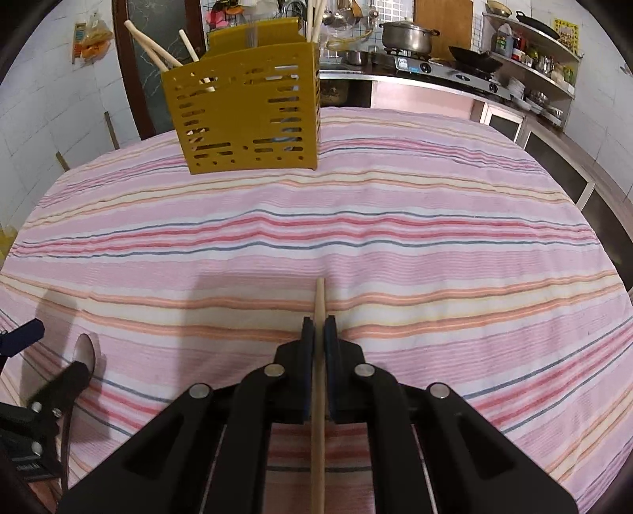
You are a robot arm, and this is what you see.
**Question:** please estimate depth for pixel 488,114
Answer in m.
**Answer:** 0.807 m

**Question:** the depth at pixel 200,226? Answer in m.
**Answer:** 0.180 m

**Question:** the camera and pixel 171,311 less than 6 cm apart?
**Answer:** no

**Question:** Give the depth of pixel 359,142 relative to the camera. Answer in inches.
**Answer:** 10.2 in

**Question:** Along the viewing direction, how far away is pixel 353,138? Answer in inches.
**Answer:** 10.6 in

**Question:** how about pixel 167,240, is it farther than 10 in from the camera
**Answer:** no

